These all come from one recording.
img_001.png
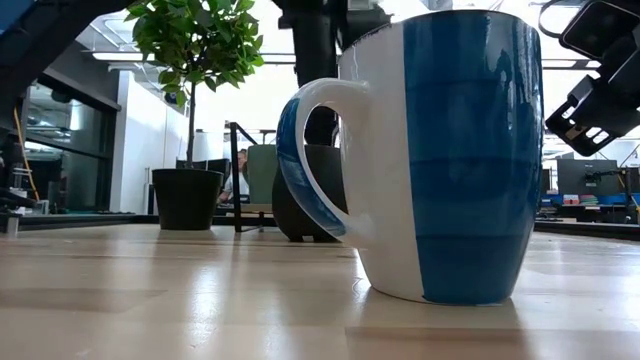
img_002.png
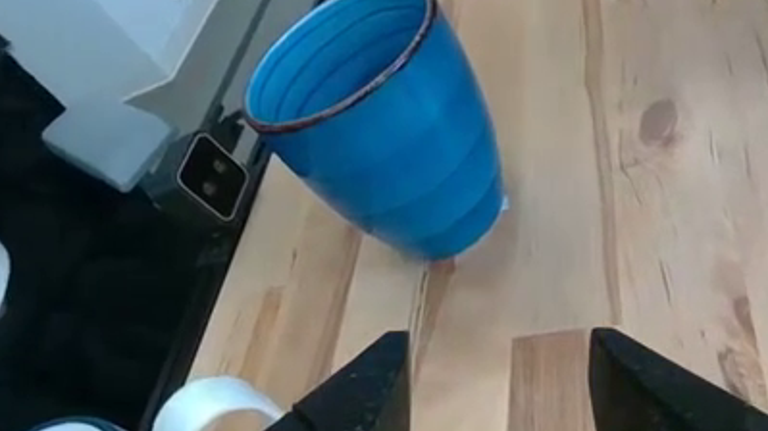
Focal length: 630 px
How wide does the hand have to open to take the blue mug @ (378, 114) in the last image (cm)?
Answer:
~8.0cm
